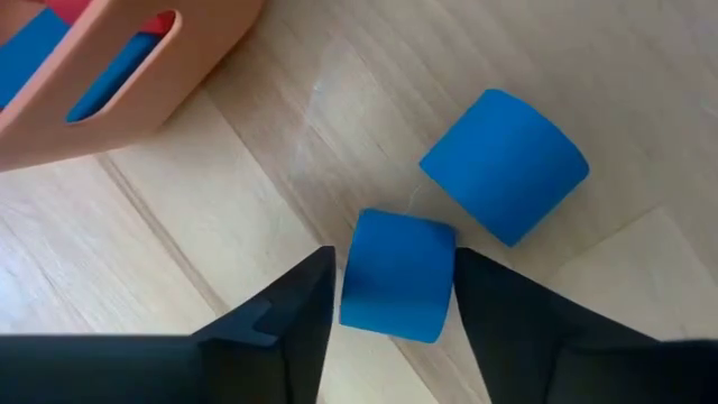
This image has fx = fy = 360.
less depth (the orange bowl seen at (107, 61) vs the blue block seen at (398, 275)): orange bowl
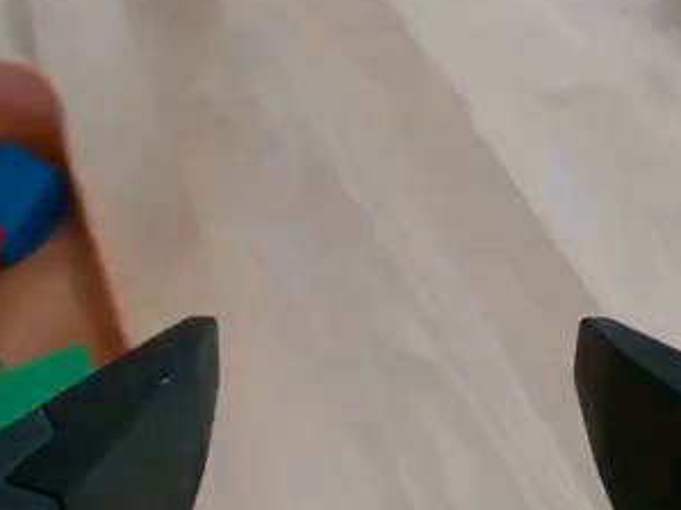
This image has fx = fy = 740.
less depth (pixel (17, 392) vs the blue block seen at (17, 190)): pixel (17, 392)
